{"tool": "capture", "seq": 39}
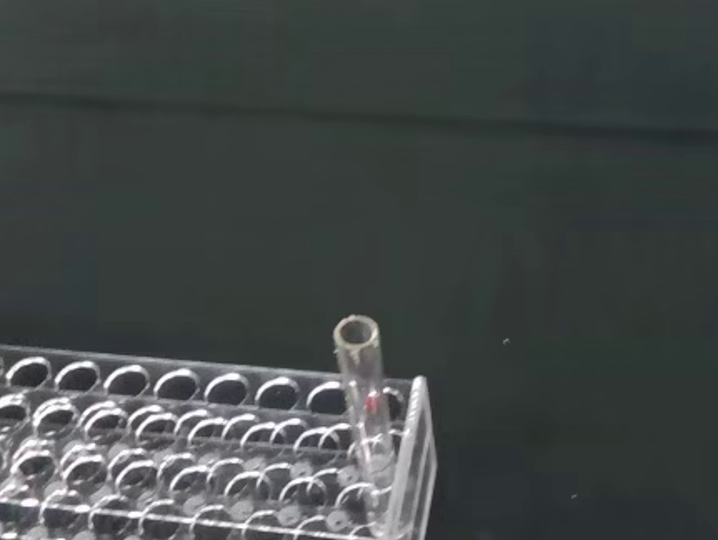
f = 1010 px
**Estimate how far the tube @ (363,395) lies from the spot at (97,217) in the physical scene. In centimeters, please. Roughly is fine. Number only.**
32

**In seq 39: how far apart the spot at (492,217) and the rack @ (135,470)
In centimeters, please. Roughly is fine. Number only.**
26

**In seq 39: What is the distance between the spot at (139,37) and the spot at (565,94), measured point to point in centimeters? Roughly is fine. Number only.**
32

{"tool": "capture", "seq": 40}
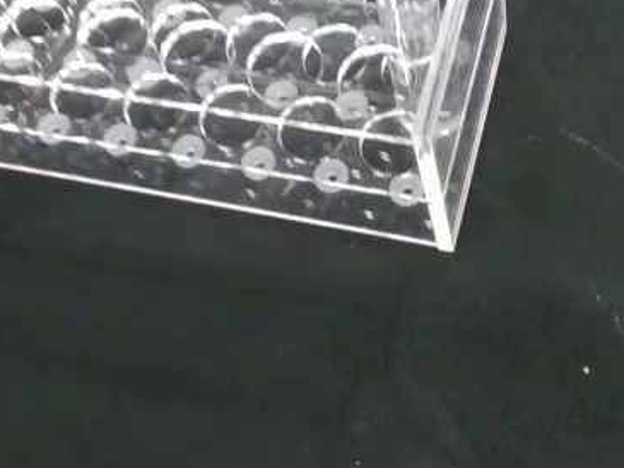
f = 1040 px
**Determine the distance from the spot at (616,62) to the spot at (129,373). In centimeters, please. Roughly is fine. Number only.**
17

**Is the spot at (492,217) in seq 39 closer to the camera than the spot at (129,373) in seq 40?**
no

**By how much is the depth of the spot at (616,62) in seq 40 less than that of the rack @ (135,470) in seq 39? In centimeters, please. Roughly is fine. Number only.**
16

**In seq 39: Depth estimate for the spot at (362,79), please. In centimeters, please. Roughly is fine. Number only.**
72

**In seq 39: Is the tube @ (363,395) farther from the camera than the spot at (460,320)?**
no

